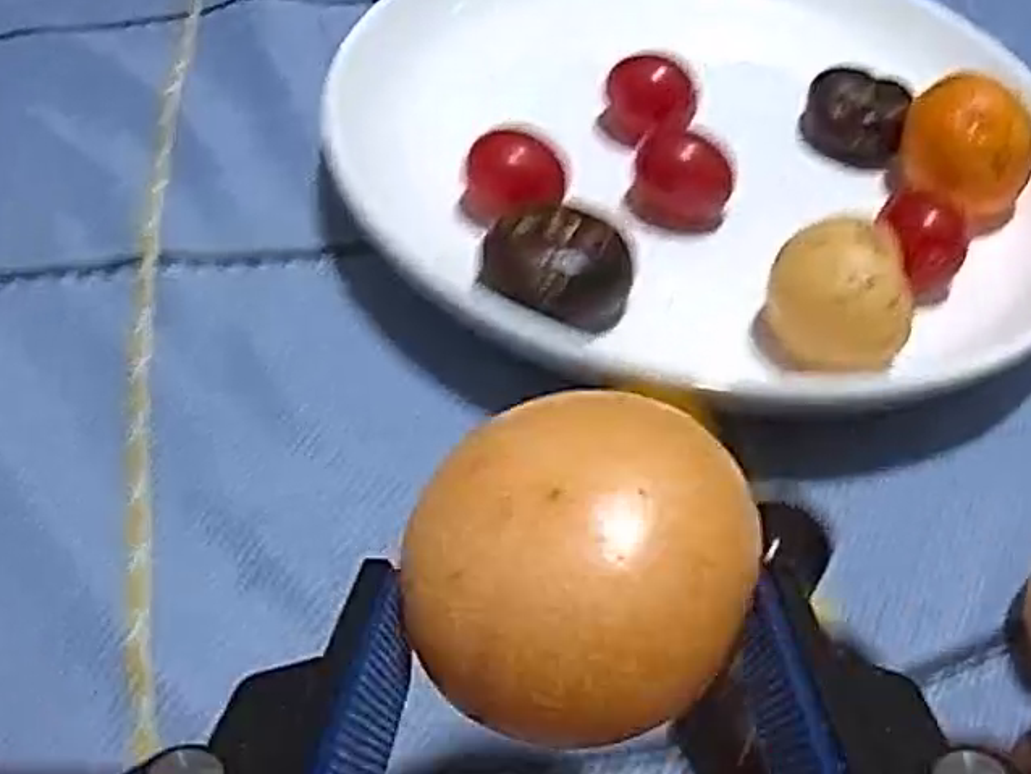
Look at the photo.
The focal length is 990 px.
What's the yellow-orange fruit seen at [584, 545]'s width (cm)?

Probably around 3.9 cm.

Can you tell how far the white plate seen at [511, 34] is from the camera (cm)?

The depth is 36.4 cm.

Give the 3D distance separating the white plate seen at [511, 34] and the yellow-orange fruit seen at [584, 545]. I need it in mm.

Around 296 mm.

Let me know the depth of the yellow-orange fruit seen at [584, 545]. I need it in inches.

I'd say 4.1 in.

